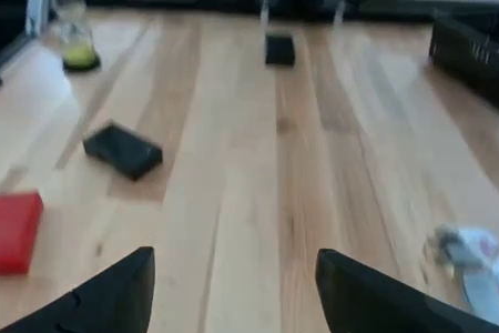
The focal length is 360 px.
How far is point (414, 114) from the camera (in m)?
0.363
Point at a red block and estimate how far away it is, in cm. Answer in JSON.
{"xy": [3, 245], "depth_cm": 22.6}
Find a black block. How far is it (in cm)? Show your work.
Pixel: (279, 42)
Endpoints: (265, 50), (294, 50)
Span in the image = 294 - 265 = 29 px
Physical span: about 3.4 cm
Distance from the camera = focal length * physical span / span in the image = 360 * 3.4 / 29 = 42.2 cm
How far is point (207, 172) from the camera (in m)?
0.299
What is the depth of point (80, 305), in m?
0.069
